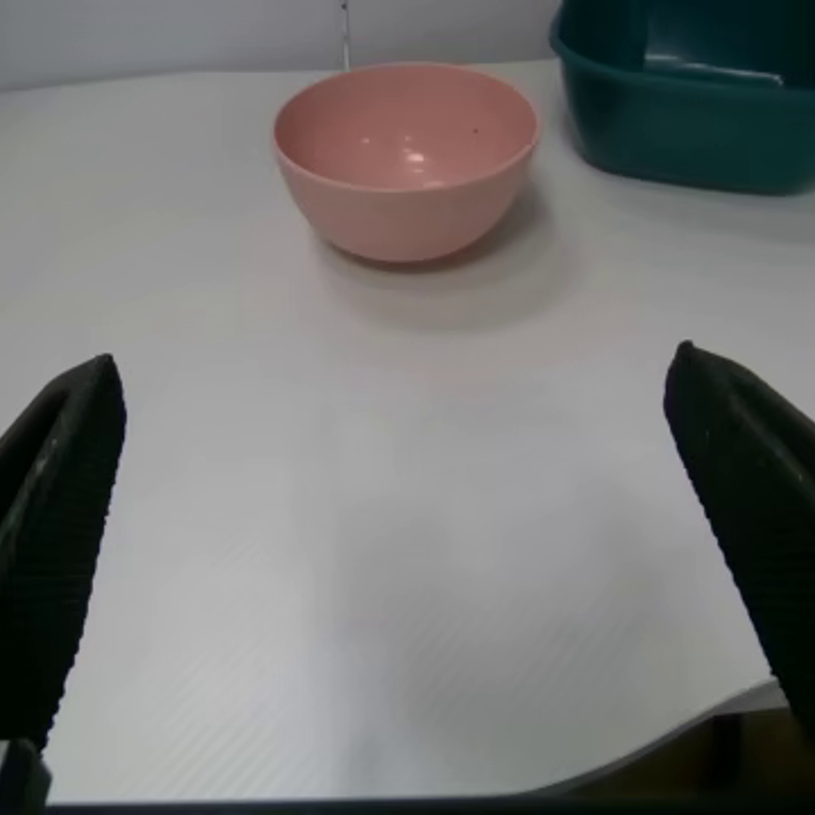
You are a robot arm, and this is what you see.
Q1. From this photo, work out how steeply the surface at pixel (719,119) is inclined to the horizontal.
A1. approx. 73°

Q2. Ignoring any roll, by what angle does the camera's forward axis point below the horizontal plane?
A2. approx. 47°

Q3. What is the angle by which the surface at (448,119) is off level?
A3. approx. 70°

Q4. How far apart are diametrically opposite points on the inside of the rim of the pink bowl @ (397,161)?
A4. approx. 14.0 centimetres

